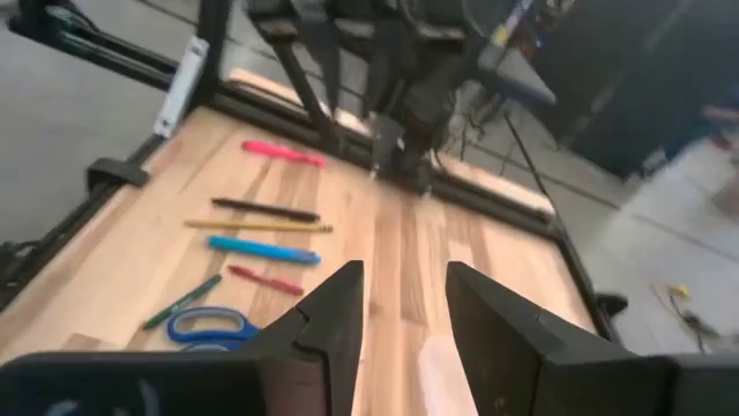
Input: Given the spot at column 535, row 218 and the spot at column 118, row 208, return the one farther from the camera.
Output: The spot at column 535, row 218, it's more distant.
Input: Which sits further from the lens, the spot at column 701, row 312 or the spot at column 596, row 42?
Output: The spot at column 596, row 42 lies farther out.
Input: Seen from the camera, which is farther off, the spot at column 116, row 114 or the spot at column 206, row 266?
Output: The spot at column 116, row 114 is further away.
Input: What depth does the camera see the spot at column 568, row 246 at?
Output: It's 74.7 centimeters away.
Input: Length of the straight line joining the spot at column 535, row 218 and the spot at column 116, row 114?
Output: About 174.8 centimeters, straight-line.
